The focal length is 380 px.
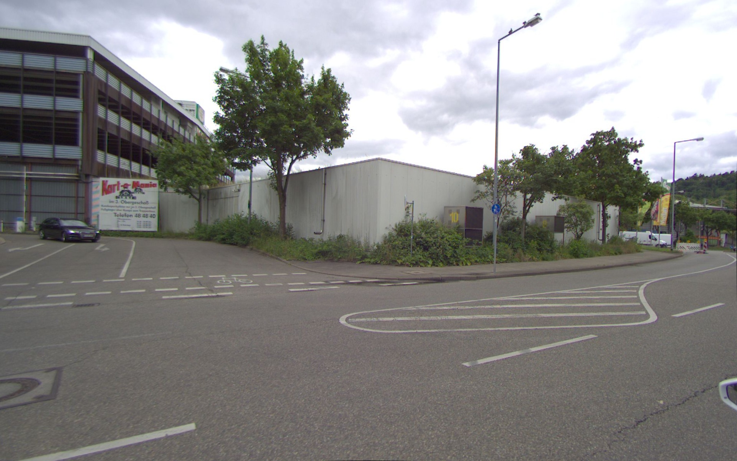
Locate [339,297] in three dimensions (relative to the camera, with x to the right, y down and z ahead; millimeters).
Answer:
(-713, 1394, 8598)

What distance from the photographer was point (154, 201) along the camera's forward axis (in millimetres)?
33902

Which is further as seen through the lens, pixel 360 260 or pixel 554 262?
pixel 554 262

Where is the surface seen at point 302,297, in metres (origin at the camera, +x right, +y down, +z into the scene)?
(-1.57, 1.41, 8.64)

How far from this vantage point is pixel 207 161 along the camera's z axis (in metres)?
31.7

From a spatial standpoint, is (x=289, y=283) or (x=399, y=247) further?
(x=399, y=247)

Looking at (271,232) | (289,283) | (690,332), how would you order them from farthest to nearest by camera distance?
(271,232), (289,283), (690,332)

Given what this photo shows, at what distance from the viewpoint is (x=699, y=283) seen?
1244cm

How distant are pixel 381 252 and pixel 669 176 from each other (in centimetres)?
3956

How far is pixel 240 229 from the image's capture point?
24.5 m

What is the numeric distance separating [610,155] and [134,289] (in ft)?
124

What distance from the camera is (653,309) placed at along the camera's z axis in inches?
312

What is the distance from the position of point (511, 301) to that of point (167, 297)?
7585 millimetres

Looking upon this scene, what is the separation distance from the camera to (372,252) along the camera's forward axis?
1712cm

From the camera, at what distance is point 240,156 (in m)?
19.5

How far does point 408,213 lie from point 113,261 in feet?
41.8

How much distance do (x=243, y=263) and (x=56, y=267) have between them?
5.78 meters

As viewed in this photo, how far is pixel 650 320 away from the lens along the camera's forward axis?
6.79 m

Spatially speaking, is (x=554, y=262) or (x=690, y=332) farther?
(x=554, y=262)

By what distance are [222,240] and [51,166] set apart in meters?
19.8

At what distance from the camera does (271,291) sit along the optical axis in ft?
30.7

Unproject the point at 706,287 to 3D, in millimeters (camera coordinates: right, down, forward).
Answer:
(10257, 1580, 11584)

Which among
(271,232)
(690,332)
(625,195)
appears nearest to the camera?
(690,332)
